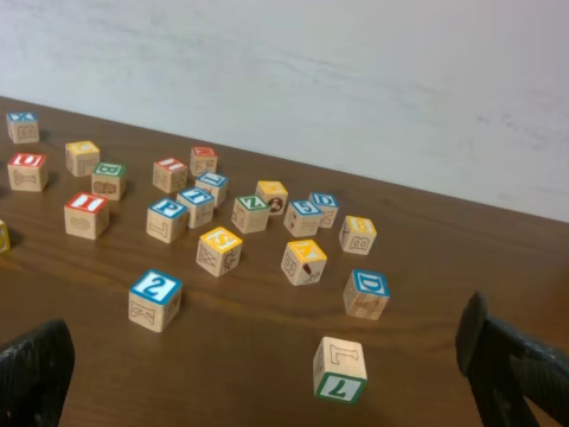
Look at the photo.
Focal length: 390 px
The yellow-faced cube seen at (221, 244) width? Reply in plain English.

A gripper closing on the yellow-faced cube seen at (221, 244) needs an opening of about 45mm.

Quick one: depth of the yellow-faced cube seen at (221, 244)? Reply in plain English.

From the lens, the yellow-faced cube seen at (221, 244) is about 349mm away.

